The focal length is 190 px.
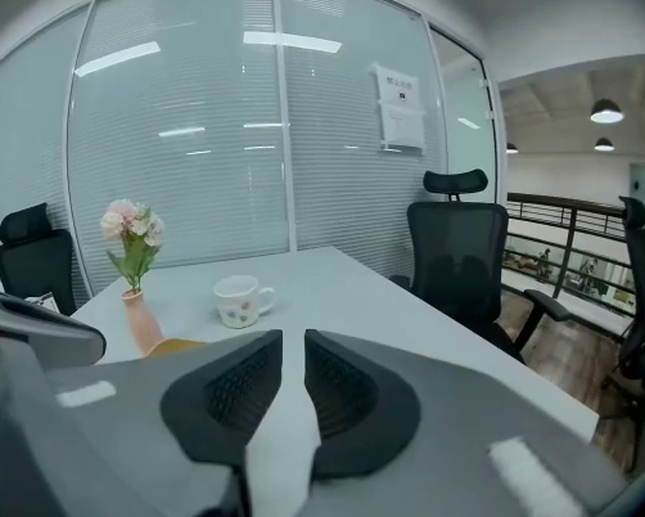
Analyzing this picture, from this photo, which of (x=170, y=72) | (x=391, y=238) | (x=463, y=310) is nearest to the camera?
(x=170, y=72)

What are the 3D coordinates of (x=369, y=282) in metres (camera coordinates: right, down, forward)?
(0.141, 0.072, 0.590)

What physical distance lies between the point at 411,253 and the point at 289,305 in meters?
0.995

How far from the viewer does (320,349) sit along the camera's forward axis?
96 mm

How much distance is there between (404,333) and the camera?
1.232ft

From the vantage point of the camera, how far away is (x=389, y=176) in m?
1.003

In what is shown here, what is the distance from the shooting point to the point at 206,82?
531 mm

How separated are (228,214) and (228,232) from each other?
8.0cm

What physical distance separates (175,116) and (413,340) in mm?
1084

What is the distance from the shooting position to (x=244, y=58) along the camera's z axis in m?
0.548

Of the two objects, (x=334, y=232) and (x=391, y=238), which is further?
(x=391, y=238)

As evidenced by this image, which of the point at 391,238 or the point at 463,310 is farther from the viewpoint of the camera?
the point at 391,238

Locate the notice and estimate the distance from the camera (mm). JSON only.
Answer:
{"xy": [401, 107], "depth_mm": 886}

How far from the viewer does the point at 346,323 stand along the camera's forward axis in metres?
0.414

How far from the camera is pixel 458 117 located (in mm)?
1078

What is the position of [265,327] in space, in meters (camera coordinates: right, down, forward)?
(-0.119, 0.151, 0.400)

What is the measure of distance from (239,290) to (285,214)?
19.63 inches

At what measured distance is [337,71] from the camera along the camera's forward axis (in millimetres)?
714
